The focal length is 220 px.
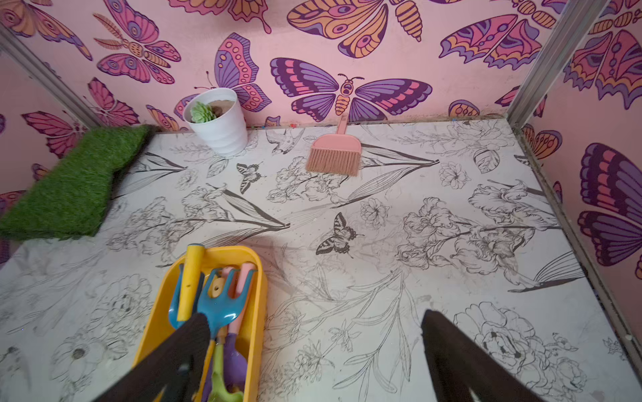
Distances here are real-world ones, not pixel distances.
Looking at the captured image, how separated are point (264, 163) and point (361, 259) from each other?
31.8 cm

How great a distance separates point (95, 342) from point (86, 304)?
84mm

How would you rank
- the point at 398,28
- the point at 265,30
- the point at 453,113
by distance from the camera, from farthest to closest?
the point at 453,113
the point at 265,30
the point at 398,28

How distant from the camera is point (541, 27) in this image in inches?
16.15

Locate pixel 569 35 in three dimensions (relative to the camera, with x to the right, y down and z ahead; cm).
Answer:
(44.5, -26.3, 39.4)

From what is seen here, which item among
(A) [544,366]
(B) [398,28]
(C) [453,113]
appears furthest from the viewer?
(C) [453,113]

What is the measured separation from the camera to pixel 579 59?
0.392 m

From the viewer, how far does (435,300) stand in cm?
33.7

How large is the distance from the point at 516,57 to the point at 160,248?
804 mm

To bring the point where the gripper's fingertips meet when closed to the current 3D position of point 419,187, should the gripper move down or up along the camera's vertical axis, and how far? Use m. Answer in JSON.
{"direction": "up", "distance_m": 0.069}

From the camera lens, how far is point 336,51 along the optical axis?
489 millimetres

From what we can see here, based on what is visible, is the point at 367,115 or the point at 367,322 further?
the point at 367,115

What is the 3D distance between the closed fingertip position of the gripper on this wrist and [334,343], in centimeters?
27.8

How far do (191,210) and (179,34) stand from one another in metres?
0.364

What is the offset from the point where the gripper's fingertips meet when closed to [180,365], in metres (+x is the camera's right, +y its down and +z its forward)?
(-0.047, 0.003, -0.017)

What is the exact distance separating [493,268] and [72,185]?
92.7cm

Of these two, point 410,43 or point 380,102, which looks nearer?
point 410,43

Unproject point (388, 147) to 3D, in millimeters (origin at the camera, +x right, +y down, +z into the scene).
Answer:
(167, -105, 516)

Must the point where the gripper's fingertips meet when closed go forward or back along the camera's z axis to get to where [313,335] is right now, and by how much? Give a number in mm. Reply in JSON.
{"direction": "forward", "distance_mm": 244}

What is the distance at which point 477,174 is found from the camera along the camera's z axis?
44.1 centimetres

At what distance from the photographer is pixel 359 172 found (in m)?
0.491

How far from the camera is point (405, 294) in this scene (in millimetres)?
348

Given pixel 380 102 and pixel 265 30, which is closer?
pixel 265 30

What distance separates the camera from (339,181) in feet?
1.601

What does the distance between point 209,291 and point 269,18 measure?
1.615 ft

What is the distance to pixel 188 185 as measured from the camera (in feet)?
1.828

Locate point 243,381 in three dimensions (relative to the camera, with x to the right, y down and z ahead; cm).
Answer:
(-9.4, 22.6, 29.8)
